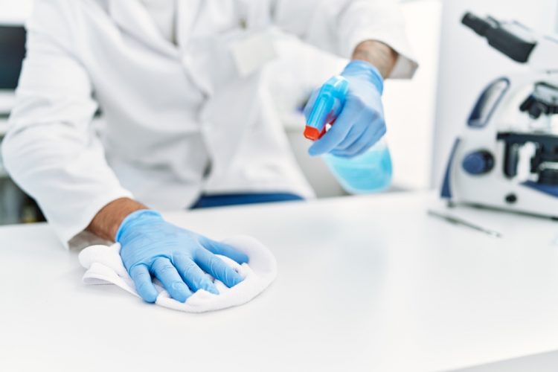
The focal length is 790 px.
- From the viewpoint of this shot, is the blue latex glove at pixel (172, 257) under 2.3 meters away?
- yes
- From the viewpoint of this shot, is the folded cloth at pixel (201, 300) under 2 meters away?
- yes
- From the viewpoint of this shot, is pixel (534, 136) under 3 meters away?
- yes
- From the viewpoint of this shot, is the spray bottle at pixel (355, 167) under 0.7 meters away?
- no
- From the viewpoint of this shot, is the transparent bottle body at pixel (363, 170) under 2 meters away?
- yes
